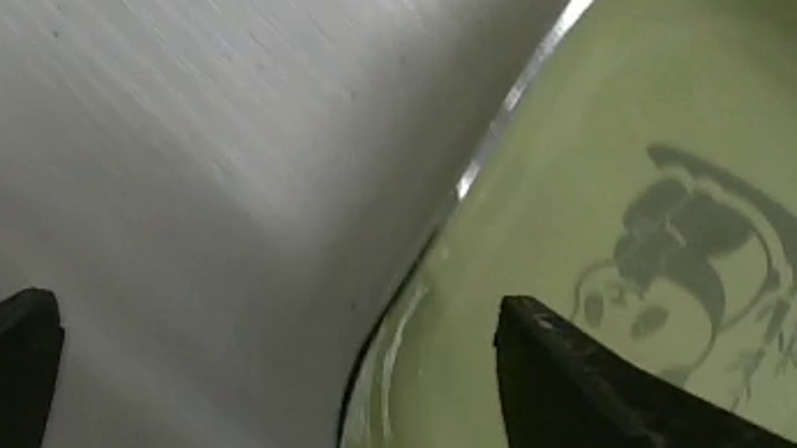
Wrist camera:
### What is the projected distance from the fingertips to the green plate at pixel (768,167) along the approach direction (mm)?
Still 42 millimeters.

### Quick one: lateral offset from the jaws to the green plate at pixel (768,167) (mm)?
99 millimeters to the right, roughly.

